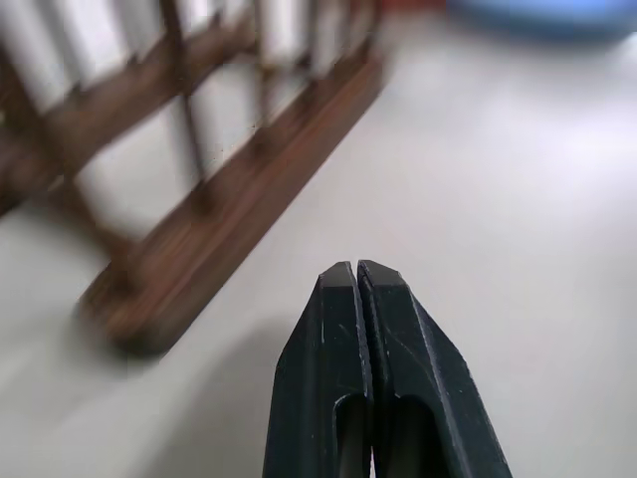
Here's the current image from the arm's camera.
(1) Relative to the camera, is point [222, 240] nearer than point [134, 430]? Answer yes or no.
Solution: no
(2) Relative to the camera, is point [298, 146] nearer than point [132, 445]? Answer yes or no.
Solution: no
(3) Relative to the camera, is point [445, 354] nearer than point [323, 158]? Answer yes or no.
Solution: yes
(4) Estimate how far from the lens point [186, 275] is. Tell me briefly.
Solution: About 4.7 in from the camera.
